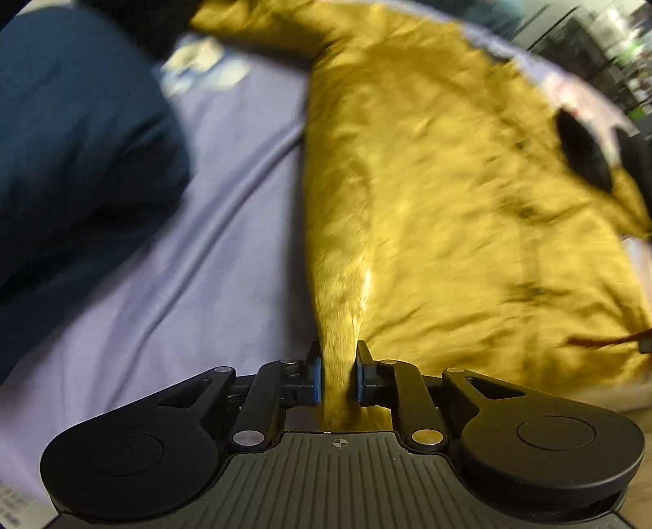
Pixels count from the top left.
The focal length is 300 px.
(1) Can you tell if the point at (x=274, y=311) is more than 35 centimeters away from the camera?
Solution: No
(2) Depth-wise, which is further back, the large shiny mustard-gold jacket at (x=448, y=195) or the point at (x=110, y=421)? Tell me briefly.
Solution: That would be the large shiny mustard-gold jacket at (x=448, y=195).
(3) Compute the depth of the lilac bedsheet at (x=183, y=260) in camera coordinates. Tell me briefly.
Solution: Depth: 19.0 centimeters.
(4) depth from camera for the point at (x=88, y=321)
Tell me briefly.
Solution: 16.0 centimeters from the camera.
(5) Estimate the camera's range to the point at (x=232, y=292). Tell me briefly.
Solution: Its depth is about 19.3 centimeters.
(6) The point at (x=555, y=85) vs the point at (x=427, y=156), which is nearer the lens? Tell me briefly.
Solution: The point at (x=427, y=156), I think.
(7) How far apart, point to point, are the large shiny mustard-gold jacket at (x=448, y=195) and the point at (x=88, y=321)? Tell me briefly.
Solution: roughly 29.5 centimeters
